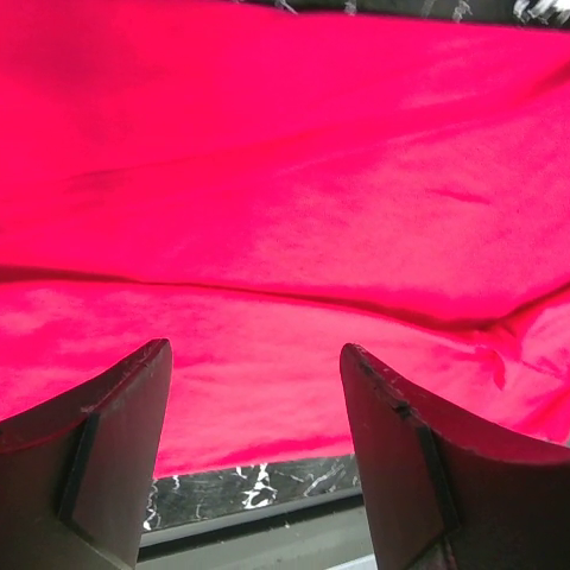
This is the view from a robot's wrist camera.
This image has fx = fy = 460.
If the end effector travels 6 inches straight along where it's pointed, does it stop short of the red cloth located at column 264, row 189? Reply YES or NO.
NO
